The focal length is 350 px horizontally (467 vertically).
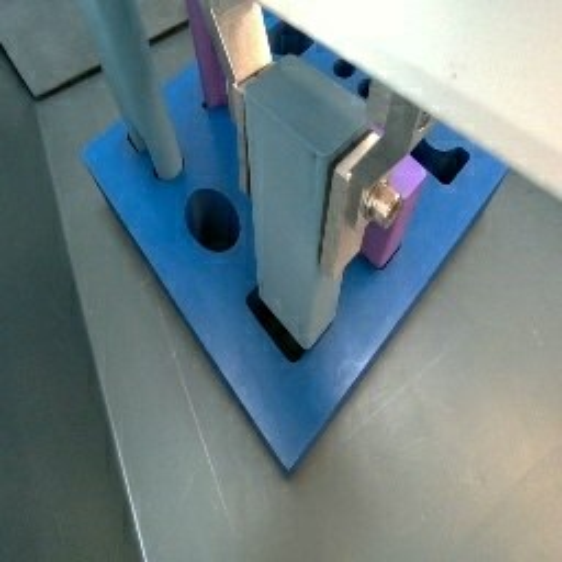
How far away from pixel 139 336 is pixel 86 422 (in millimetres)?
57

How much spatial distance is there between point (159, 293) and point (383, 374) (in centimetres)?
17.5

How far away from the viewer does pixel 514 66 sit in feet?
0.200

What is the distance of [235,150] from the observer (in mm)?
255

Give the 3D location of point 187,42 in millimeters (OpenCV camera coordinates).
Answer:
(-97, -203, 384)

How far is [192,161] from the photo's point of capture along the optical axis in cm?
25.3

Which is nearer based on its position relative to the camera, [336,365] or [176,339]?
[336,365]

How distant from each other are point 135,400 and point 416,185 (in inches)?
8.19

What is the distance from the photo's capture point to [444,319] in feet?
0.830

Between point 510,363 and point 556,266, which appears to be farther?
point 556,266

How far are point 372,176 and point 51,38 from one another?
385 millimetres

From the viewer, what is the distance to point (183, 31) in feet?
1.284

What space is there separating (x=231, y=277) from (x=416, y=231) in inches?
4.78

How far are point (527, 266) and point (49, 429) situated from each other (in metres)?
0.342

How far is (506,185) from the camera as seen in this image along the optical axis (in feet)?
0.966

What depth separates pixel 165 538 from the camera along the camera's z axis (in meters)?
0.209

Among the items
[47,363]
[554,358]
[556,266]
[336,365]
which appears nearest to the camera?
[336,365]

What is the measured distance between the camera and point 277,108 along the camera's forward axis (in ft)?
0.395

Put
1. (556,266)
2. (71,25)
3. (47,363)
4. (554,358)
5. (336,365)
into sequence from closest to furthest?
1. (336,365)
2. (47,363)
3. (554,358)
4. (556,266)
5. (71,25)

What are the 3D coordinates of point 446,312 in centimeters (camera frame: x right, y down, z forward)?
(12.9, 1.6, 25.5)

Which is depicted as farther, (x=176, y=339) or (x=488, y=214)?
(x=488, y=214)

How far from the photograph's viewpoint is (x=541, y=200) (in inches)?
11.30

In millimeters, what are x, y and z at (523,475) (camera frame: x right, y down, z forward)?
(156, 90, 214)
